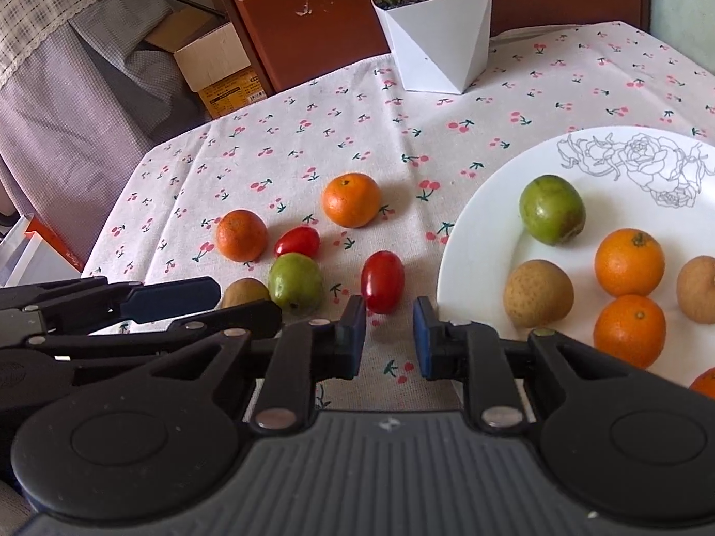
Does the right side of the frame lie nearer to the green fruit at [552, 209] than the left side does?
=> Yes.
If the red tomato at [382, 281] tows the green fruit at [552, 209] behind it, which way is the pair heading in the image, right or left?
=> Left.
